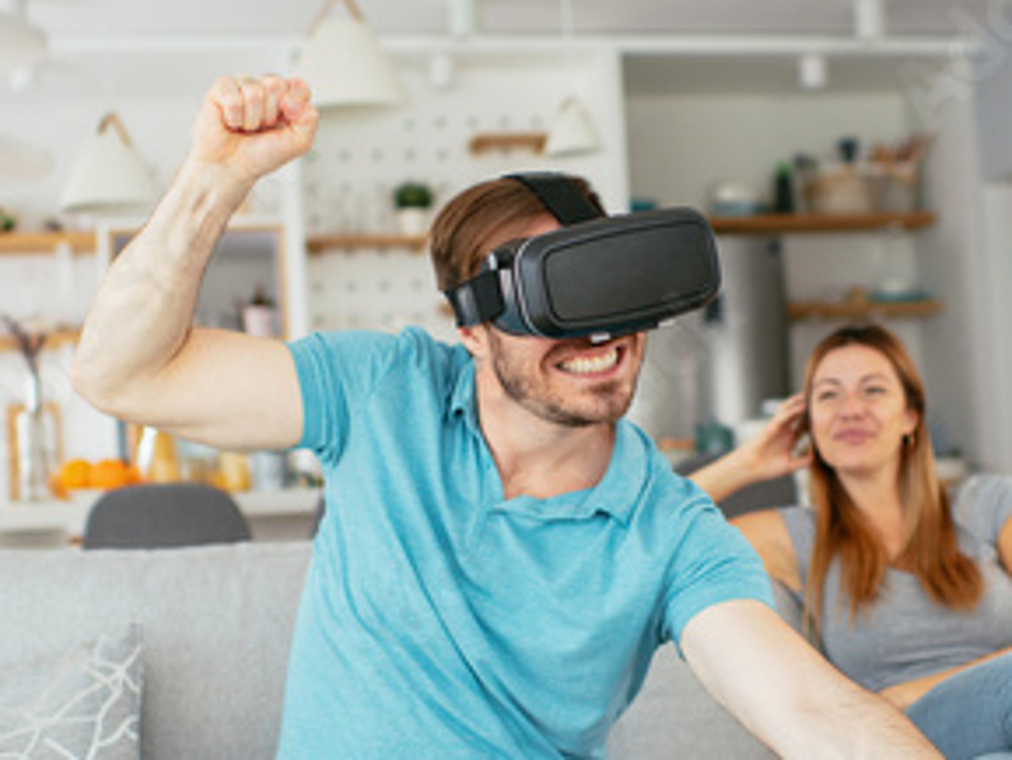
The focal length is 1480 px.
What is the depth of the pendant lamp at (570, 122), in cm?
515.2
